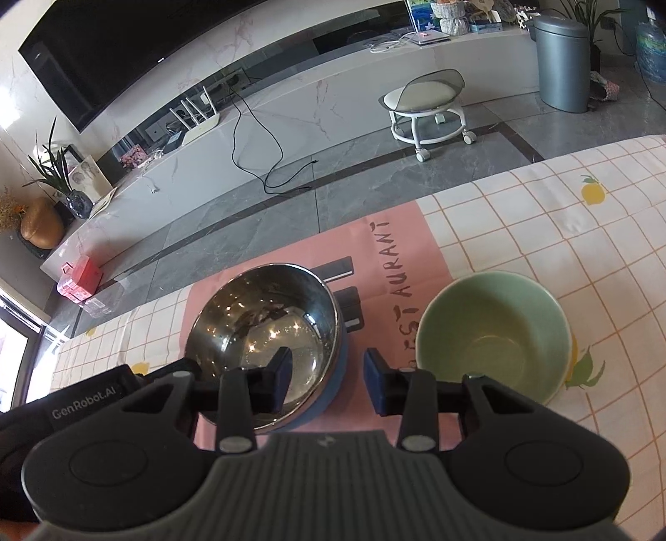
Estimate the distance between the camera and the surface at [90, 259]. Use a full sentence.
The camera sees the surface at [90, 259] at a depth of 140.1cm.
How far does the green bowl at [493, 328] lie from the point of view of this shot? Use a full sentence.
Seen from the camera, the green bowl at [493, 328] lies at a depth of 19.0cm.
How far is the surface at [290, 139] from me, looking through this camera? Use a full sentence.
The estimated depth of the surface at [290, 139] from the camera is 115.0cm.
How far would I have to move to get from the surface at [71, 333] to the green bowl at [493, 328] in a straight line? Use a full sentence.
A straight line from the surface at [71, 333] to the green bowl at [493, 328] would be 198.0cm long.
